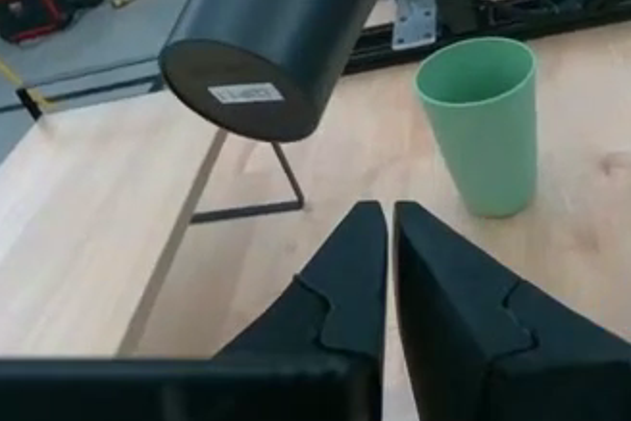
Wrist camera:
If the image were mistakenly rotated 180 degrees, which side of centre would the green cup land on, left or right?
left

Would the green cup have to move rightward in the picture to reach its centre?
no

